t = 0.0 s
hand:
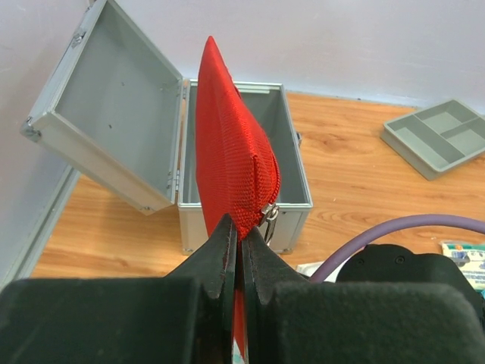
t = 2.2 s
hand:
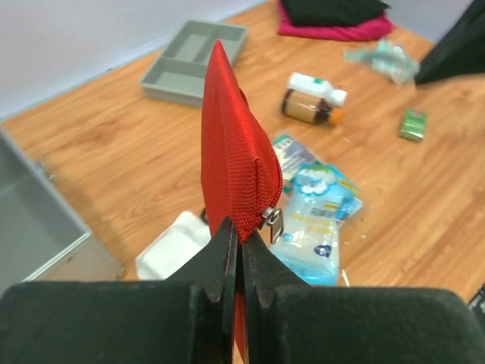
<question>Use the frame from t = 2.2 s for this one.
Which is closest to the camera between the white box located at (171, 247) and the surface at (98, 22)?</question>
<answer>the white box located at (171, 247)</answer>
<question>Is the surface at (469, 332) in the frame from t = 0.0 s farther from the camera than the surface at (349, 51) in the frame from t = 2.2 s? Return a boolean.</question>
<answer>false</answer>
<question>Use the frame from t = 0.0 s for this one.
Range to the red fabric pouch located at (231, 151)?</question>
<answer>13 centimetres</answer>
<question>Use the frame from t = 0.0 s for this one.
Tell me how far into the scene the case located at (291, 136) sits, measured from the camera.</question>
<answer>47 centimetres</answer>
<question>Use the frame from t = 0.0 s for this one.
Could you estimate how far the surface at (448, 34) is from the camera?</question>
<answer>65 centimetres</answer>
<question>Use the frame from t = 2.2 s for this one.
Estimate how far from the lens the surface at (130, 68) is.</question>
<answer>67 centimetres</answer>
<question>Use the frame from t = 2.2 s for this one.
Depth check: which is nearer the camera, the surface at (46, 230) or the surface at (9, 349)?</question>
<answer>the surface at (9, 349)</answer>
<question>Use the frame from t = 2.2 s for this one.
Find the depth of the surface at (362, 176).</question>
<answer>50 centimetres</answer>
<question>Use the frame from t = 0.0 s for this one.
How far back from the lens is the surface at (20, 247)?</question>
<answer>47 centimetres</answer>
